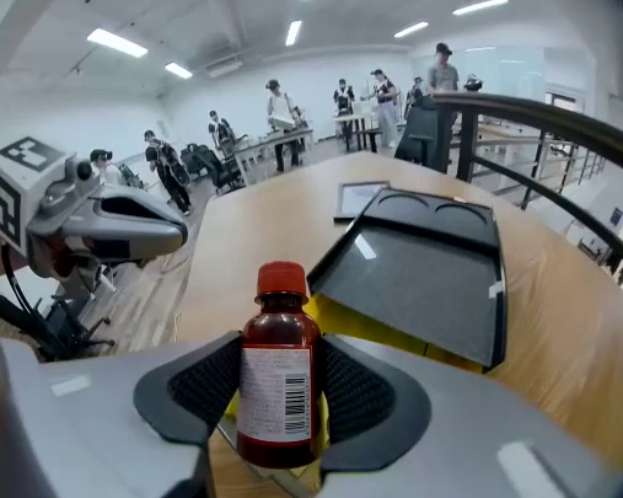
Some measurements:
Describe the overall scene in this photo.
A gripper holds a small medicine-style bottle above a wooden table with a black tray on it, and another gripper-like device with a black-and-white marker cube is at the left. In the background, several people, many wearing caps, stand around a bright white room with desks and chairs.
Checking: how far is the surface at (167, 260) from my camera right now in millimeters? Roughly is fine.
1922 mm
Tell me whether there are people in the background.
Yes, several people.
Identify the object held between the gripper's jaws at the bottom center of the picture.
It is a small brown bottle with a red cap and a label with a barcode.
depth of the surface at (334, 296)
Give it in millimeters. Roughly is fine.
204 mm
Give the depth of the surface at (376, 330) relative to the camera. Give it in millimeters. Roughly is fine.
221 mm
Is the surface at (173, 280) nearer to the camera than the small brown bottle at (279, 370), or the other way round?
the small brown bottle at (279, 370)
